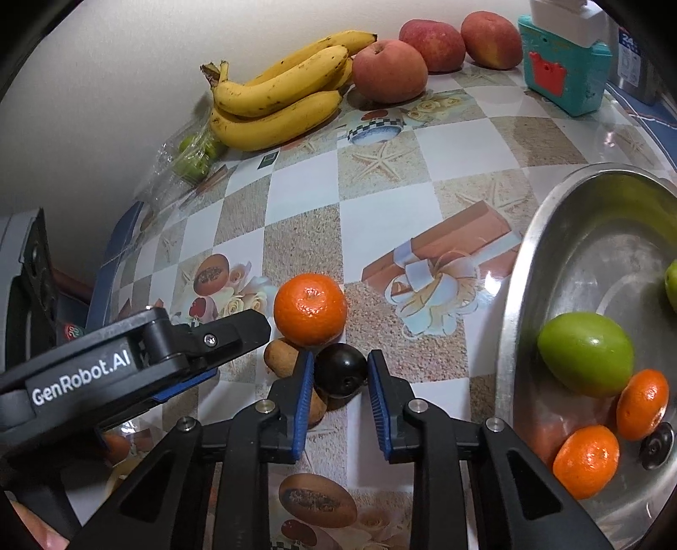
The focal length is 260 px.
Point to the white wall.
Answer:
(85, 85)

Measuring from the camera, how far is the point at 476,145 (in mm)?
149

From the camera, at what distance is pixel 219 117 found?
0.787 feet

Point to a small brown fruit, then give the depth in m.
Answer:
[282, 356], 0.135 m

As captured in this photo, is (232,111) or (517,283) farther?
(232,111)

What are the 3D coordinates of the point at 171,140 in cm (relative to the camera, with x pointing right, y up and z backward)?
(-30.6, 27.8, -34.6)

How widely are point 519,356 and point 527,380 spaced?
0.87 inches

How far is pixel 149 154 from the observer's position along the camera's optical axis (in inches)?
14.61

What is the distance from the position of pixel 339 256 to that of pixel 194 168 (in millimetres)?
262

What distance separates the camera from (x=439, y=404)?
0.379 ft

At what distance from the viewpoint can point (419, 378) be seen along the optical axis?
12.4 centimetres

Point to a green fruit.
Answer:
(585, 353)

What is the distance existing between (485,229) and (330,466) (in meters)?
0.165

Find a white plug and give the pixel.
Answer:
(570,23)

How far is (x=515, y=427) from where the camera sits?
0.248 feet

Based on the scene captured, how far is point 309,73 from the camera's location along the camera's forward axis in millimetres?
183

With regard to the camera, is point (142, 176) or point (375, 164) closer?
point (375, 164)

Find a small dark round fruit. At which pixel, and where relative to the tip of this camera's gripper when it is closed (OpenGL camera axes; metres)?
(339, 369), offset (0.000, 0.000, 0.011)

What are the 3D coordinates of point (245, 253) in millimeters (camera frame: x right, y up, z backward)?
(-77, 31, -207)

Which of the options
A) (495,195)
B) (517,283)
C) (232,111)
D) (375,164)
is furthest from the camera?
(232,111)

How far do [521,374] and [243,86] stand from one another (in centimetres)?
34.6

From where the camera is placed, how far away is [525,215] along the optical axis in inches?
4.80

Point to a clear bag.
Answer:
[193,154]
